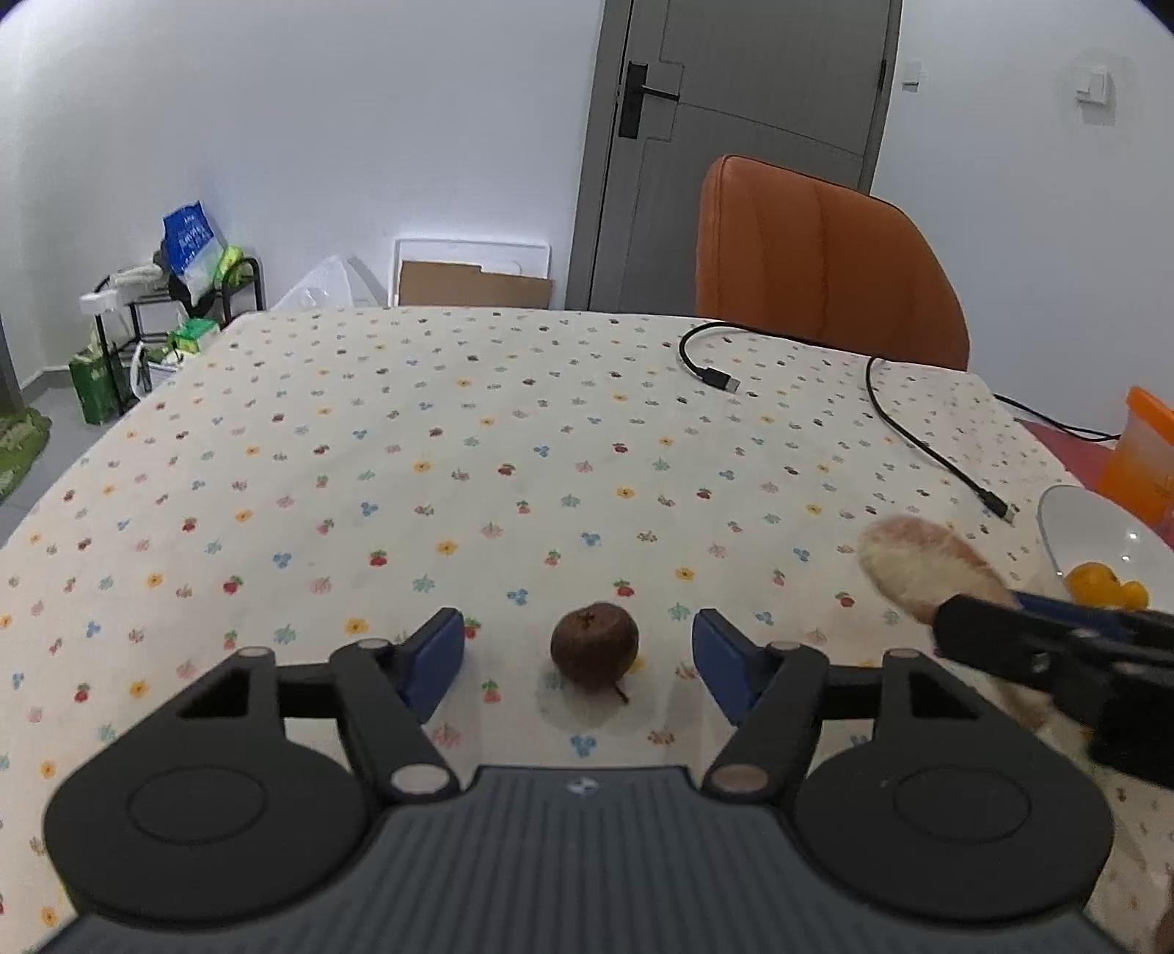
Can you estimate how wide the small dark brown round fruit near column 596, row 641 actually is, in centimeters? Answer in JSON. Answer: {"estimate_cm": 2.4}
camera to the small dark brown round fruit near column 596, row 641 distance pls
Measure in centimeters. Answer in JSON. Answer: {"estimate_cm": 14.7}
